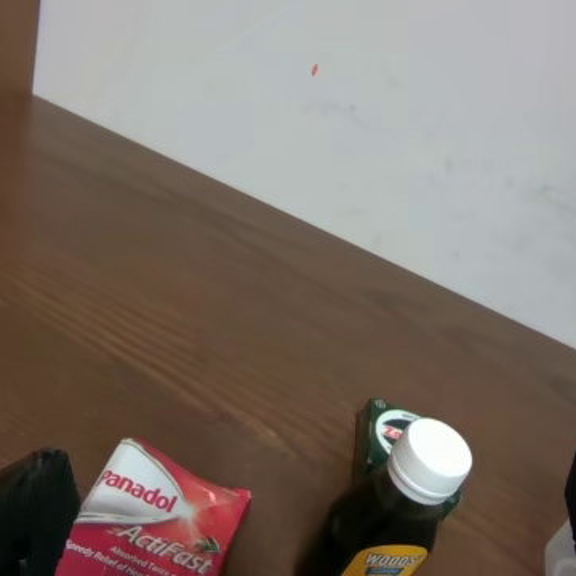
For the TCP to aim directly at the small dark bottle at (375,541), the required in-plane correction is 28 millimeters right and 118 millimeters down.
Ignoring sideways offset, the white cap is ahead of the fingertips along the tool axis by 83 millimeters.
The forward offset of the small dark bottle from the gripper's fingertips along the gripper's axis is 78 millimeters.
Compared with the jaws, the white cap is off to the right.
